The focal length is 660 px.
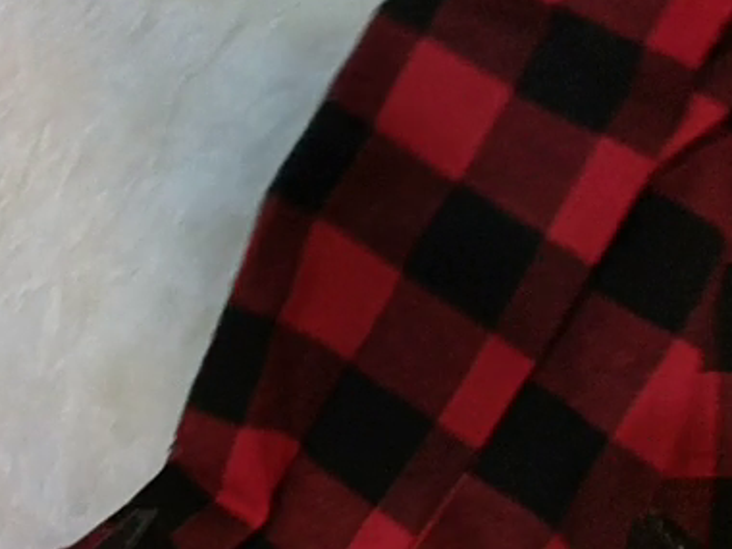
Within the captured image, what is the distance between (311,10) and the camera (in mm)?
291

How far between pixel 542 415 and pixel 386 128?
11.6cm

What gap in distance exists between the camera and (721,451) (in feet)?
0.68

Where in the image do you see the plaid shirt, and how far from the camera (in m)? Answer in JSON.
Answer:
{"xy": [555, 264], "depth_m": 0.212}

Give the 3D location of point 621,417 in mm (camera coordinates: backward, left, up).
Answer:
(-207, -85, -49)

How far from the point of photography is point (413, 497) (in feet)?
0.75

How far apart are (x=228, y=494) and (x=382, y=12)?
18.5 cm

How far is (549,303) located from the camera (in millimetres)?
215

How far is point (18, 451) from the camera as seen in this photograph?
0.30 metres

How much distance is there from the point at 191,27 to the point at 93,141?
0.08m

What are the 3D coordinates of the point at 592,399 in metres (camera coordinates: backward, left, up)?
(-0.214, -0.077, -0.044)

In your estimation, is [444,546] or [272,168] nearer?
[444,546]

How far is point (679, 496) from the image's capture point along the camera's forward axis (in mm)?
208

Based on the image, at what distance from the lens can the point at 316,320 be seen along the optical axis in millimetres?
240

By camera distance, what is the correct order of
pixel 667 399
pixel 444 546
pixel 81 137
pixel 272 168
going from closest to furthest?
pixel 667 399 < pixel 444 546 < pixel 272 168 < pixel 81 137

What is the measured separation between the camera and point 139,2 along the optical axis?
0.33 m

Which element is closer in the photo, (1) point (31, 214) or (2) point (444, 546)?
(2) point (444, 546)

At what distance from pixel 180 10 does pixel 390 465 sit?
9.71 inches
